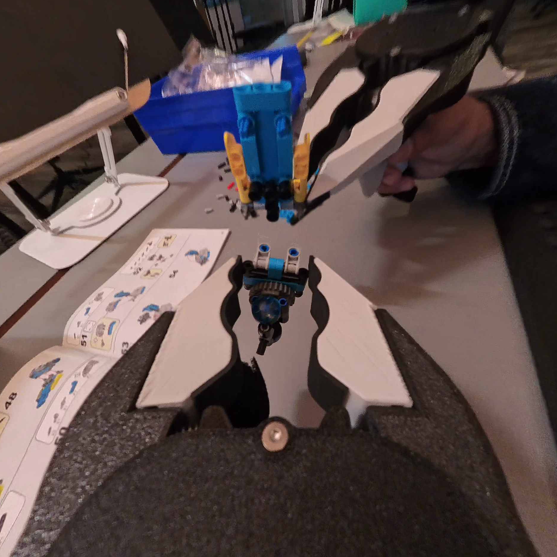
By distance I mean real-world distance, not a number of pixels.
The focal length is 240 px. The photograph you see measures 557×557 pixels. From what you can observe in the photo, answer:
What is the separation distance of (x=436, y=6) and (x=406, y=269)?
184 millimetres

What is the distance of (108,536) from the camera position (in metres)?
0.038

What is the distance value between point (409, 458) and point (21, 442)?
275mm

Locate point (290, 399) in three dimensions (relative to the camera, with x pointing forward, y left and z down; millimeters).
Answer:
(179, -9, 91)

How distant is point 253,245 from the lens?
0.958 feet

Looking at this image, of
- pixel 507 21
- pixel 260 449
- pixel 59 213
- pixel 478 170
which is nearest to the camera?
pixel 260 449

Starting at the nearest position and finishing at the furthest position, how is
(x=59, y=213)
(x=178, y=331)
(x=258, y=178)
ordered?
(x=178, y=331) → (x=258, y=178) → (x=59, y=213)

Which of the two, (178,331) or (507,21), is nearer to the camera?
(178,331)

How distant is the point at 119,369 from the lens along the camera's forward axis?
2.73 inches

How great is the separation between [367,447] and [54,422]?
24.4 centimetres

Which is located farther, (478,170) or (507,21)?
(507,21)

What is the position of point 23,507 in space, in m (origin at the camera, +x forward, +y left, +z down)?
(0.161, 0.174, 0.156)

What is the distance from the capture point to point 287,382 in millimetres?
187

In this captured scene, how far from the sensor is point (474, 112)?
195mm

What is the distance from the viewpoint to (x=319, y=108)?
0.158 meters

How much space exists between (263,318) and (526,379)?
0.181m

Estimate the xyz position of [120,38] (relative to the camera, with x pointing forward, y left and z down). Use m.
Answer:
(0.320, 0.209, -0.316)

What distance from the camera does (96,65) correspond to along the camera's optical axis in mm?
304

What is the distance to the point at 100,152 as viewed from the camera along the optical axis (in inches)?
99.75

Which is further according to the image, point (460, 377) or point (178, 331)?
point (460, 377)

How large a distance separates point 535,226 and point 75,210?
2.050 ft

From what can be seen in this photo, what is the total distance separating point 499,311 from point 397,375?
0.186 m

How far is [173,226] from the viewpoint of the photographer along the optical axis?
350mm
